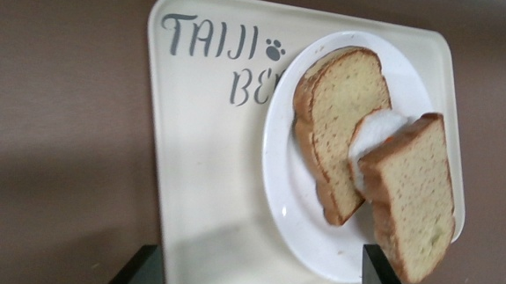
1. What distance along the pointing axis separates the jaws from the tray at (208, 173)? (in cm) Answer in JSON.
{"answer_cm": 10.3}
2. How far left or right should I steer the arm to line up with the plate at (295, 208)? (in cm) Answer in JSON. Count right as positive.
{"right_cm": 1.9}
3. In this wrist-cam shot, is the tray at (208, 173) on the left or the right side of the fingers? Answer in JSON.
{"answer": "left"}
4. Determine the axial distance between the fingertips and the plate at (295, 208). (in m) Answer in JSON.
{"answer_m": 0.128}
